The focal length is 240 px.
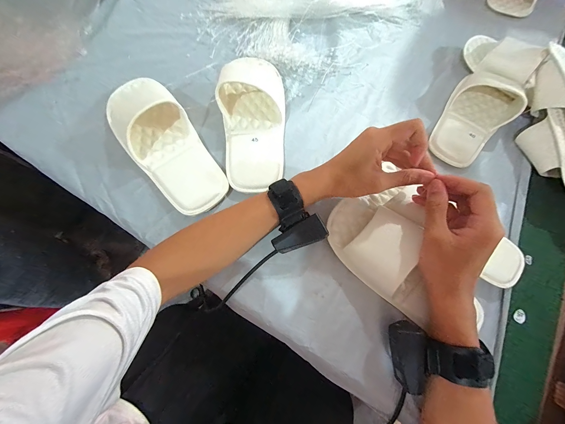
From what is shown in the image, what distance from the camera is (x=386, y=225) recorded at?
30.5 cm

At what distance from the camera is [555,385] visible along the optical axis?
297 mm

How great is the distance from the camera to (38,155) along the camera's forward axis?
0.383 meters

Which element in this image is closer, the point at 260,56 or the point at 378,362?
the point at 378,362

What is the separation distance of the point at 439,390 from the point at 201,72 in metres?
0.569

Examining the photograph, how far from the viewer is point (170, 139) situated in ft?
1.220

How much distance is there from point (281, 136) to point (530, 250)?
0.408 m

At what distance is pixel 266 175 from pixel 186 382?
0.352m

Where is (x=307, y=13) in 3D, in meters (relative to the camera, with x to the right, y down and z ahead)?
(0.049, -0.382, 0.459)

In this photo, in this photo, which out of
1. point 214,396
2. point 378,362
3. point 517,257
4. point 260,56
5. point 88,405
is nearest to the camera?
point 88,405

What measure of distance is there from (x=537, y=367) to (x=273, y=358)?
374mm

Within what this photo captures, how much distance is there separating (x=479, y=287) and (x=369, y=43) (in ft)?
1.564

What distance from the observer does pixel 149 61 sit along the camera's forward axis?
1.466 ft

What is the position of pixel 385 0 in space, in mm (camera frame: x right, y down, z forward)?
(215, -440, 497)

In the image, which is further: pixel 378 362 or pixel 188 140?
pixel 188 140

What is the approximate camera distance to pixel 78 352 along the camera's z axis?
182 mm

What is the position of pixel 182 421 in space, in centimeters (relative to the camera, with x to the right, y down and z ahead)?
(-14.7, 30.9, 35.3)

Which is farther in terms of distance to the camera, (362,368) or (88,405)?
(362,368)

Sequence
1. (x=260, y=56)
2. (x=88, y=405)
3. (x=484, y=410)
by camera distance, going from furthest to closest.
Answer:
(x=260, y=56) → (x=484, y=410) → (x=88, y=405)

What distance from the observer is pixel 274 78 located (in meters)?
0.412

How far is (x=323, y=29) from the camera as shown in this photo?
18.36 inches

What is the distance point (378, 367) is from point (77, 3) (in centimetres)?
80.6

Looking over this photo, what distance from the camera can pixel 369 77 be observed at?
0.446 m
